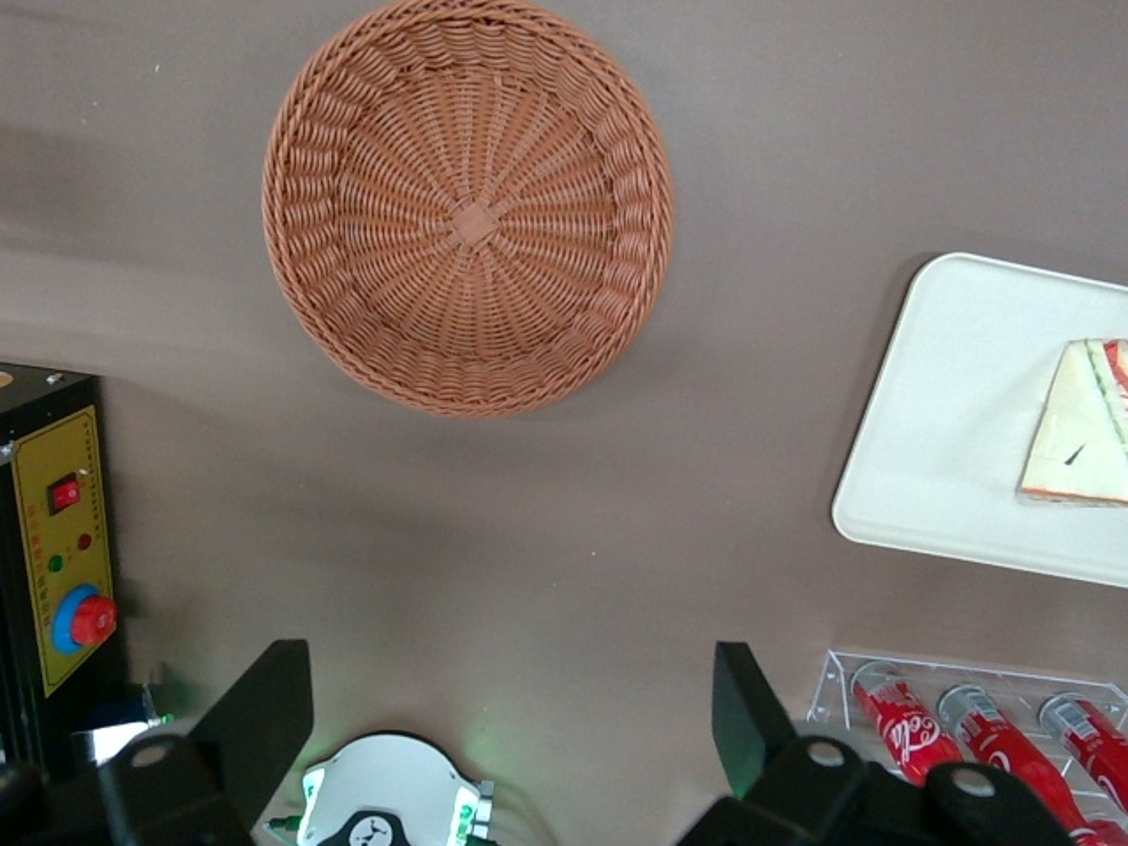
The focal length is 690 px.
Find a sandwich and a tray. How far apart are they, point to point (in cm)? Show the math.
Sandwich: pixel (1076, 450), depth ≈ 60.6 cm
Tray: pixel (933, 459), depth ≈ 61.0 cm
Offset across the image ≈ 12.6 cm
Depth offset = 61.0 − 60.6 = 0.4 cm
Distance = √(offset across the image² + depth offset²) = √(12.6² + 0.4²) = 12.6 cm
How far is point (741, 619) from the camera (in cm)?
67.2
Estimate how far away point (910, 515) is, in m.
0.629
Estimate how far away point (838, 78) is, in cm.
50.5
